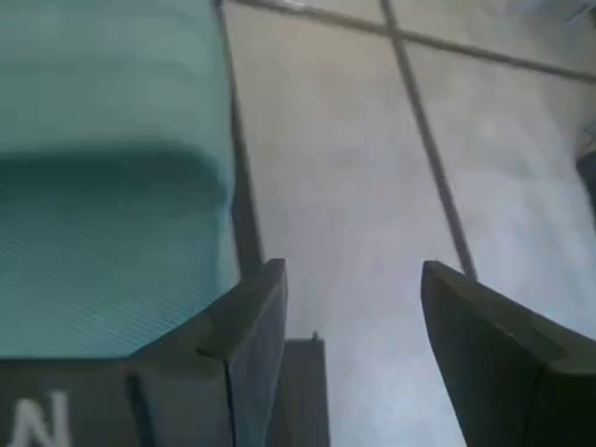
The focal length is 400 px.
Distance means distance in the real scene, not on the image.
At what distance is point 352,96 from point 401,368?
3.660 ft

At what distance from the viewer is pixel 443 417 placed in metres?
1.28

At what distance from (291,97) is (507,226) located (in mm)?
1154

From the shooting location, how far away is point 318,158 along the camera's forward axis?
1513mm

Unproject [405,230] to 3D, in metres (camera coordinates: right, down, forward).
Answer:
(0.418, 0.026, 1.549)

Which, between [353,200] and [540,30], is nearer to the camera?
[353,200]

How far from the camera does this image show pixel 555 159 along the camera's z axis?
2256 millimetres

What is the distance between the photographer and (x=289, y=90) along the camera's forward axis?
5.243 feet

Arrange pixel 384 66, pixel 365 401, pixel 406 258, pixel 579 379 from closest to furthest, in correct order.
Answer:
pixel 579 379
pixel 365 401
pixel 406 258
pixel 384 66

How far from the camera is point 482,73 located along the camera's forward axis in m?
2.29

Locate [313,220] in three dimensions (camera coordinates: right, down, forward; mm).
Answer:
(55, -11, 1386)

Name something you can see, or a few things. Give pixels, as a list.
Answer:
- slide (67, 248)

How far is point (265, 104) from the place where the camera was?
1510mm

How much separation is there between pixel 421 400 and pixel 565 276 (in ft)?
3.64

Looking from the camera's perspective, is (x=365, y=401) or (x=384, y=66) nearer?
(x=365, y=401)

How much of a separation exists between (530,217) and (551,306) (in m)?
0.44

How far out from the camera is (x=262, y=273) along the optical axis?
9.9 cm

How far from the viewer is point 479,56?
7.625 feet
